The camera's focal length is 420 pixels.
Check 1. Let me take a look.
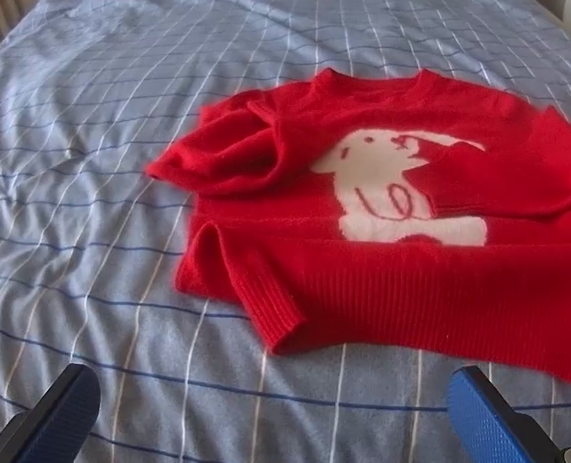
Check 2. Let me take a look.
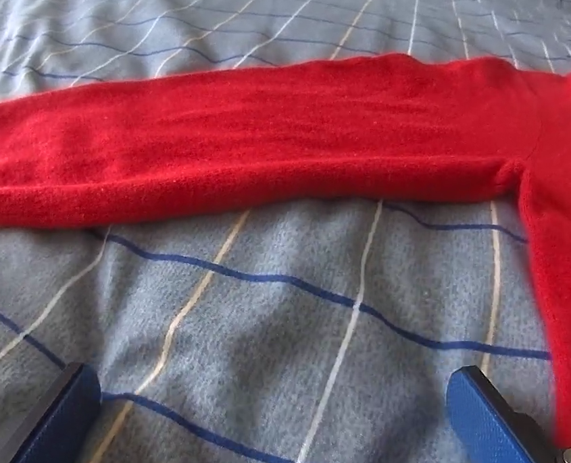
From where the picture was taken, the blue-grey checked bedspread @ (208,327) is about 0.12 metres away.
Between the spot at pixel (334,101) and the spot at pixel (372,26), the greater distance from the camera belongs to the spot at pixel (372,26).
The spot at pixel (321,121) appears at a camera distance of 0.18 metres.
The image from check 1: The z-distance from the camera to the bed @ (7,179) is 0.42 metres.
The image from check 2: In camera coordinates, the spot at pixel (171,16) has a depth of 0.29 metres.
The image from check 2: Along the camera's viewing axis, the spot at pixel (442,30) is 0.33 metres out.
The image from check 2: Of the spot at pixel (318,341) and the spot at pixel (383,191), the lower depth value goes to the spot at pixel (318,341).
